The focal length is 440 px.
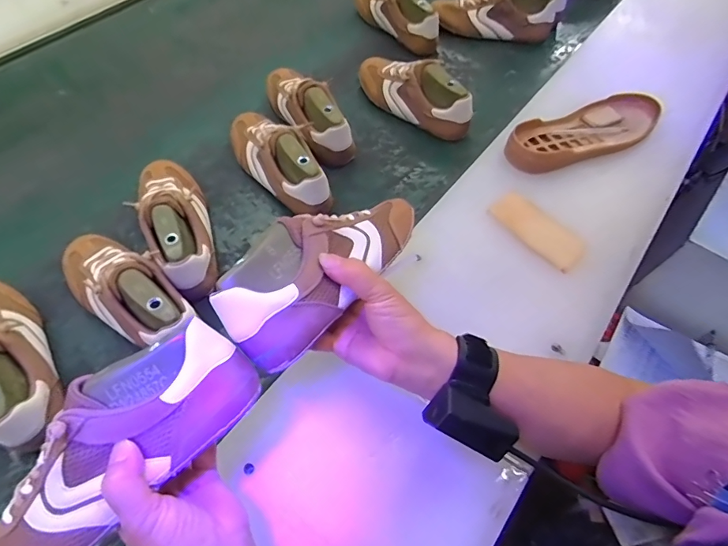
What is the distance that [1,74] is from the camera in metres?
0.82

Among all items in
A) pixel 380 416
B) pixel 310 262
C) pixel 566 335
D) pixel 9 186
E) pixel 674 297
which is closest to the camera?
pixel 310 262

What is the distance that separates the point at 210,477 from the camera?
1.105 ft

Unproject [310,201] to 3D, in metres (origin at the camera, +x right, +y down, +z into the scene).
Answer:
(-0.074, -0.100, 0.617)

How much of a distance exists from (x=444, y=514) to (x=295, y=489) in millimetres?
132

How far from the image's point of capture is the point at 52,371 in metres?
0.49

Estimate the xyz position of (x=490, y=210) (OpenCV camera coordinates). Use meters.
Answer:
(0.165, -0.082, 0.575)

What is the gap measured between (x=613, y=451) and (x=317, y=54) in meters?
0.87

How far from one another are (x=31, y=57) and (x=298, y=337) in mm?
915

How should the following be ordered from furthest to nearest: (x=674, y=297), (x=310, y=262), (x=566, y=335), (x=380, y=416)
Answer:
(x=674, y=297)
(x=566, y=335)
(x=380, y=416)
(x=310, y=262)

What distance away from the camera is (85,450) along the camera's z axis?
0.945 ft

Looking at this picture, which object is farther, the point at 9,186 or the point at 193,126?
the point at 193,126

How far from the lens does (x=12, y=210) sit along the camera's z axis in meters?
0.63

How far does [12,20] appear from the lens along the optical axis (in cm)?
86.0

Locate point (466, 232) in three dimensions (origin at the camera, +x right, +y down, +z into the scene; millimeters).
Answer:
(129, -51, 556)

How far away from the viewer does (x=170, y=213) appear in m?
0.54

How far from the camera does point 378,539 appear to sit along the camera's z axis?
37.6cm

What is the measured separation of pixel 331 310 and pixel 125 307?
27.5 centimetres

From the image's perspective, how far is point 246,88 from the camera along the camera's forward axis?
0.84m

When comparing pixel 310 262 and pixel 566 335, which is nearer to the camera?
pixel 310 262

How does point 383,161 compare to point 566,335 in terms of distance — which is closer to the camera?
point 566,335

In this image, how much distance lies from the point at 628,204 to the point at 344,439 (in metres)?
0.47

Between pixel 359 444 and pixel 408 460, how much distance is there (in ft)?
0.15
